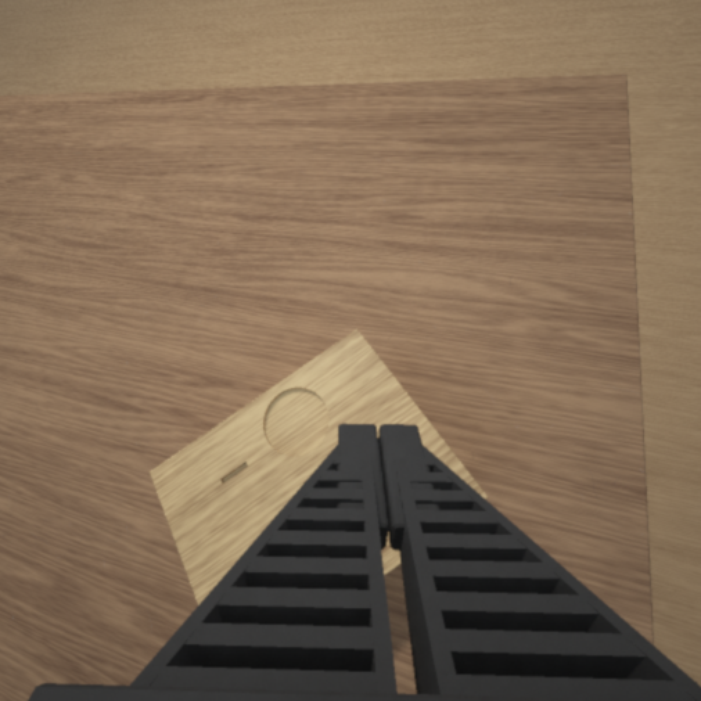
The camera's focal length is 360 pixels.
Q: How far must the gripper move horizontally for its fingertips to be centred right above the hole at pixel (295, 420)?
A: 80 mm.
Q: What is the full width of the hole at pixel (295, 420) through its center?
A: 52 mm.
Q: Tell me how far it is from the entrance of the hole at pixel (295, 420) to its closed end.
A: 5 mm.
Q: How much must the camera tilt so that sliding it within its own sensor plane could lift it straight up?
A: 68°.
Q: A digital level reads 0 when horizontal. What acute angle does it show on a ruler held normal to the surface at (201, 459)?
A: 90°.
